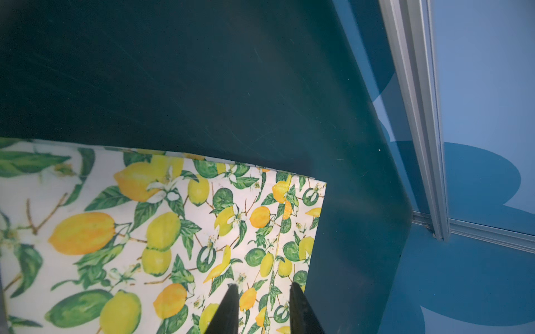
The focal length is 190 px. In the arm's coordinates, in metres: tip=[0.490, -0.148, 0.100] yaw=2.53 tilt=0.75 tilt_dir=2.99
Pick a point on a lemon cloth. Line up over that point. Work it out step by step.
Lemon cloth: pixel (132, 231)
Spot straight below the gripper: (205, 234)
Offset right in the picture ~ -0.046 m
Offset up in the picture ~ 0.018 m
Picture right, in the arm's axes = (cos(yaw), sin(yaw)) = (cos(2.53), sin(2.53)) = (-0.819, 0.574)
Picture up, in the arm's axes = (-sin(yaw), cos(yaw)) = (-0.574, -0.819)
Move = offset right * picture right + offset up * picture up = -0.046 * (-0.819, 0.574) + 0.018 * (-0.574, -0.819) = (0.027, -0.041) m
Goal = tip + move = (0.490, -0.148) + (0.027, -0.041) = (0.517, -0.189) m
Length of the move = sqrt(0.027**2 + (-0.041)**2) = 0.049 m
Lined up to begin with (within 0.02 m)? 0.049 >= 0.02, so no
